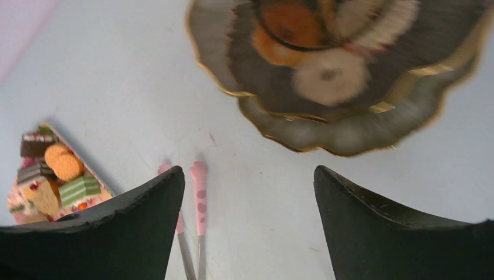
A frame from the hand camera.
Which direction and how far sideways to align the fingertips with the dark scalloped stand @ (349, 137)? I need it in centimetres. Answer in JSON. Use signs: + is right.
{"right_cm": 10.1}
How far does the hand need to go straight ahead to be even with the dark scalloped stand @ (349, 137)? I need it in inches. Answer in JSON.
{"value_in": 3.2}
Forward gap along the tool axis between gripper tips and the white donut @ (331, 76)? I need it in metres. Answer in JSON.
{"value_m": 0.129}
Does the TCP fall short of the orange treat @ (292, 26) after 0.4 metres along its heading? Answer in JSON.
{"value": false}
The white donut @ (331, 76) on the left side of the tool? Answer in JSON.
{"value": false}
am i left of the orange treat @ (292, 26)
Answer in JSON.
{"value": true}
